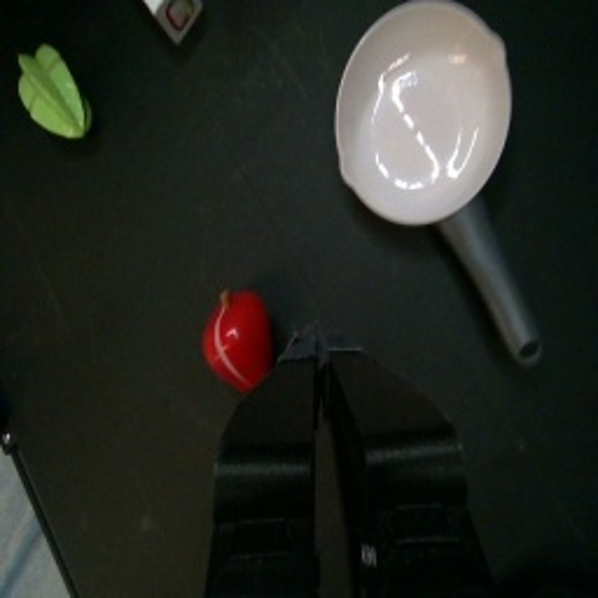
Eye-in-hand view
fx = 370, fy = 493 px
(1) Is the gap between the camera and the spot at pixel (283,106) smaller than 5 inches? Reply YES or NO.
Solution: NO
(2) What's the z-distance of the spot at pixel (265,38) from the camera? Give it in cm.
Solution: 32.1
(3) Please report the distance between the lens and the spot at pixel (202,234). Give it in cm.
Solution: 32.8
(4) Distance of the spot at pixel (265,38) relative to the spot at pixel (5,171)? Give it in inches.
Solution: 11.7
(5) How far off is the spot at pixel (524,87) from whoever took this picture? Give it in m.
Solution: 0.269
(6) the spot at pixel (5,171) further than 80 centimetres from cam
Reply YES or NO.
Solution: NO
